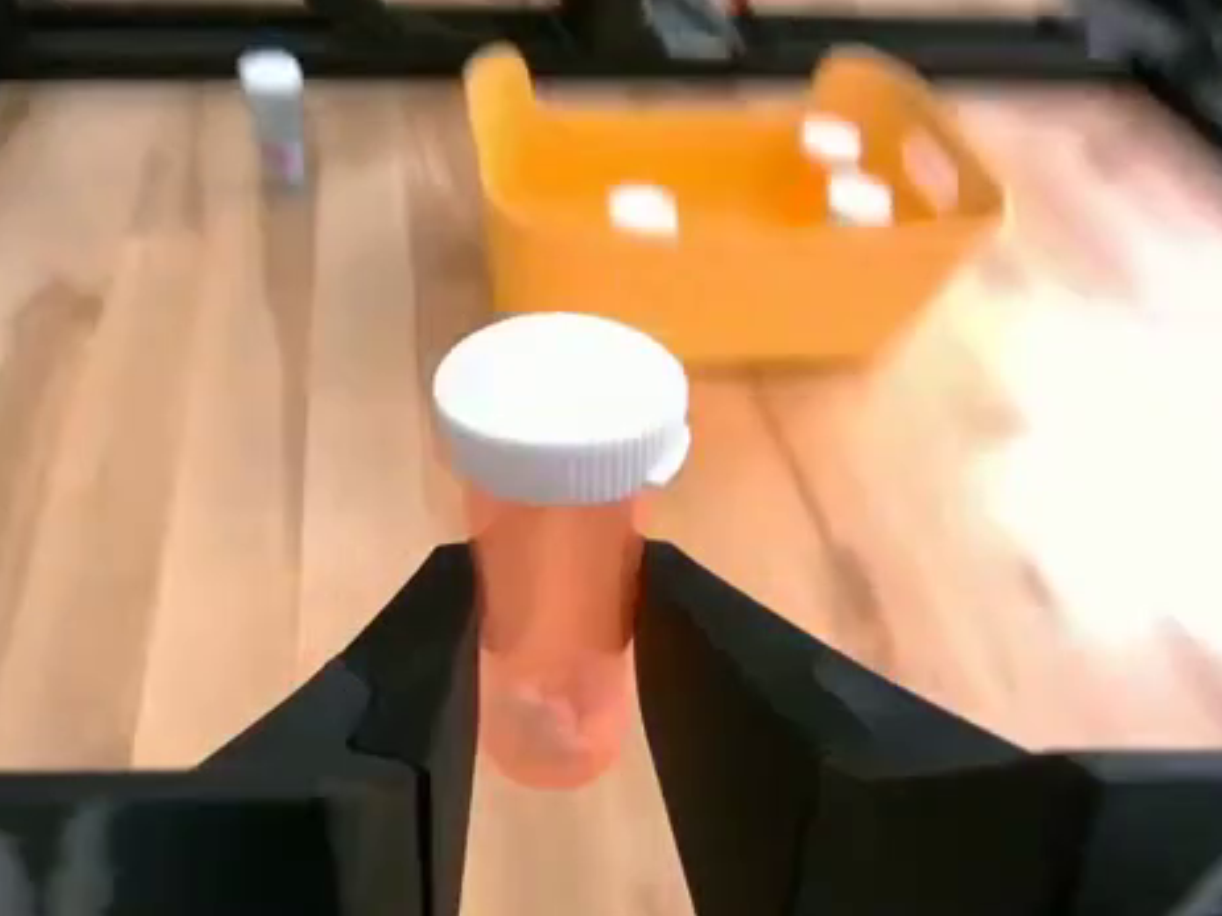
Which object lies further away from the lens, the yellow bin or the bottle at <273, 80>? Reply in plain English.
Measured from the camera, the farther of the yellow bin and the bottle at <273, 80> is the bottle.
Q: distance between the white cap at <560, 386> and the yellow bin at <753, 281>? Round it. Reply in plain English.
The distance of the white cap at <560, 386> from the yellow bin at <753, 281> is about 25 cm.
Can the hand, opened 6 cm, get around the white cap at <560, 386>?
yes
